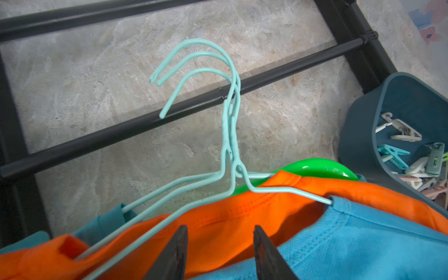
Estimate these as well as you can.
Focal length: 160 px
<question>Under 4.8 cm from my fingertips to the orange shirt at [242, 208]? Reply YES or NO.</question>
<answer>YES</answer>
